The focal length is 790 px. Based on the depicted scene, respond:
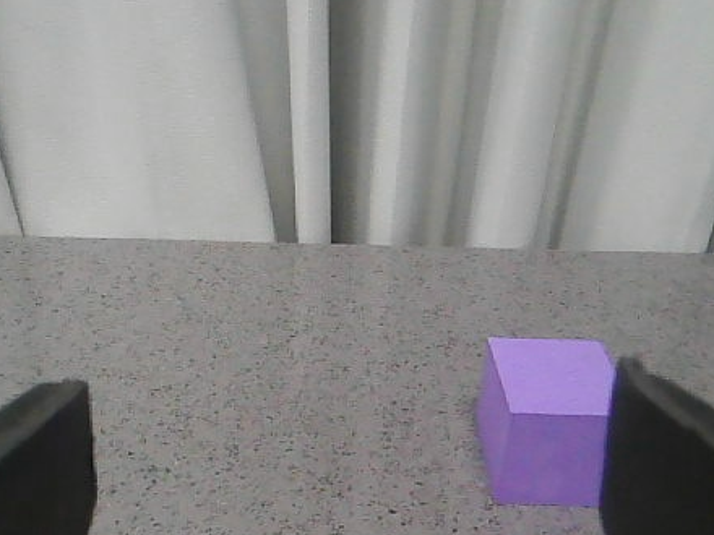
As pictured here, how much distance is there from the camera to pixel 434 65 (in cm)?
59.4

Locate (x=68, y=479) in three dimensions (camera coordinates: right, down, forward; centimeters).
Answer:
(-3.4, 2.5, 9.5)

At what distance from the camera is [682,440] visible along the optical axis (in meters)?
0.089

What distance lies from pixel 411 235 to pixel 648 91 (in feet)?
0.693

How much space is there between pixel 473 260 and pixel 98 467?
12.63 inches

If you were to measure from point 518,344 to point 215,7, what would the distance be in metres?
0.312

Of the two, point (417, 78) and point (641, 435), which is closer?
point (641, 435)

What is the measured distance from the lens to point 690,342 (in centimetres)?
54.0

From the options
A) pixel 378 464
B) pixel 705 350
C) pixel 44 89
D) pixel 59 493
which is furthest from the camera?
pixel 44 89

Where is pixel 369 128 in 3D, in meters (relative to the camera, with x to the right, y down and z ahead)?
(0.009, -0.108, 0.616)

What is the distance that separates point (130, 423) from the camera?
1.458ft

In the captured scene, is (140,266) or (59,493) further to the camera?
(140,266)

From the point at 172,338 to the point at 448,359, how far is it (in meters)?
0.178

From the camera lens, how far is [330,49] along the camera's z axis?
0.591 metres

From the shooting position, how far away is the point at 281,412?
45.9 centimetres

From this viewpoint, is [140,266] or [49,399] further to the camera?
[140,266]

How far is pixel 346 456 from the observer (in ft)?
1.414

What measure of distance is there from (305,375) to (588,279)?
24.2 cm

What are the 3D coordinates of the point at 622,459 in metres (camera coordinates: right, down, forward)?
(0.033, 0.024, 0.102)

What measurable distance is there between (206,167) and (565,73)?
0.910ft

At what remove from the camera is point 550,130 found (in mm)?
607

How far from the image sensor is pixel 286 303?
555 millimetres

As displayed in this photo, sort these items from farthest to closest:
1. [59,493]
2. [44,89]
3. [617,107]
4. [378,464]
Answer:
[617,107] → [44,89] → [378,464] → [59,493]
